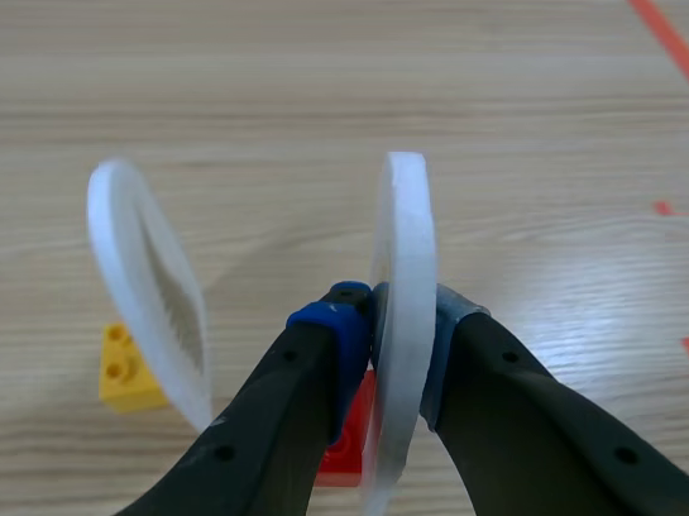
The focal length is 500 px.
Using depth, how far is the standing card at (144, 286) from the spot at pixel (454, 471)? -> 13.2 cm
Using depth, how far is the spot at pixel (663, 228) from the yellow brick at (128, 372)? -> 27.0 cm
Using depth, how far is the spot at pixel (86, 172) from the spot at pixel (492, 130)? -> 23.3 cm
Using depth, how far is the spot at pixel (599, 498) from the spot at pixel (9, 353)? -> 22.6 cm
